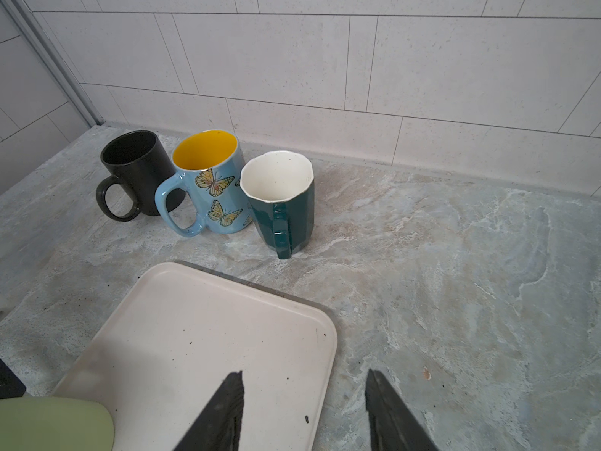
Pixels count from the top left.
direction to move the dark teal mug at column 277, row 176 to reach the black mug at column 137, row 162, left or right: left
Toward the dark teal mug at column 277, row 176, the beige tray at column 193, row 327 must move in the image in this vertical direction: up.
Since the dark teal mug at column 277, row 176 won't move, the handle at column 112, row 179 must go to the right in the image to meet it.
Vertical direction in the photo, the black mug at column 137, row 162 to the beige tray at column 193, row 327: down.
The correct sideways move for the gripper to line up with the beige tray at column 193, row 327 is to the left.
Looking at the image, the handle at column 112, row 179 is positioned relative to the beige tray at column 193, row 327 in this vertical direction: up.
